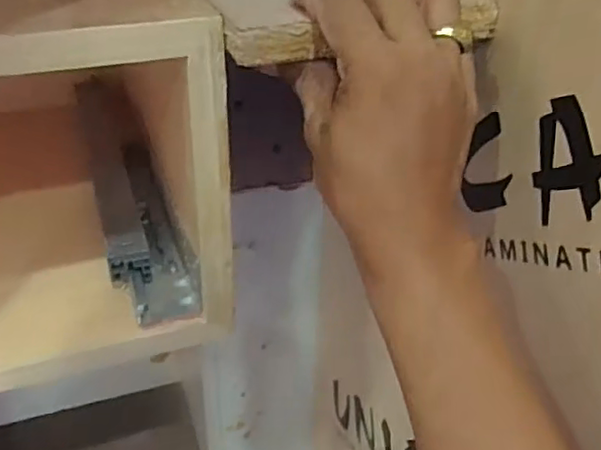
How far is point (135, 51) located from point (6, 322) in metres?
0.218

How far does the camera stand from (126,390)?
39.90 inches

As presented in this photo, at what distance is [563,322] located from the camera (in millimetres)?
335

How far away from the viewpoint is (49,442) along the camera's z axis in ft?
3.345

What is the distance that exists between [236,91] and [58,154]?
28.2cm

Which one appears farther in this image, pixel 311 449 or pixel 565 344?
pixel 311 449

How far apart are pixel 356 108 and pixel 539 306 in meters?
0.162

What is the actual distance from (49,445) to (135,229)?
28.61 inches

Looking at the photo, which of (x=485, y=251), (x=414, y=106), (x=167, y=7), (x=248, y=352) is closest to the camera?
(x=414, y=106)

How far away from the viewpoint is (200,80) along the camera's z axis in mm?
328

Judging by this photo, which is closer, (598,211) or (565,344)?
(598,211)

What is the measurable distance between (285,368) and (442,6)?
0.578 m

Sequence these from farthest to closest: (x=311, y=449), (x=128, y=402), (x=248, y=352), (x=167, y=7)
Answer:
(x=128, y=402)
(x=311, y=449)
(x=248, y=352)
(x=167, y=7)

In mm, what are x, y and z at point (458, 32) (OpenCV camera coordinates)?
(79, -96, 314)

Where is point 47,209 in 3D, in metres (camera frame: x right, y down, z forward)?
(-0.202, -0.012, 0.499)

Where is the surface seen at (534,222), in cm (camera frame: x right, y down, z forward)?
(12.7, -0.1, 34.5)

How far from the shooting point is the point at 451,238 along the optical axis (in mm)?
300

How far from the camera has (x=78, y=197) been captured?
51.5cm

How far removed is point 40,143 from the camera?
2.311 ft

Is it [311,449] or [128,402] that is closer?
[311,449]

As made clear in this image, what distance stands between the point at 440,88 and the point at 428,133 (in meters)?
0.021

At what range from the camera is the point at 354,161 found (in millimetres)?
289

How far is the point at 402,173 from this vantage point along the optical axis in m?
0.286
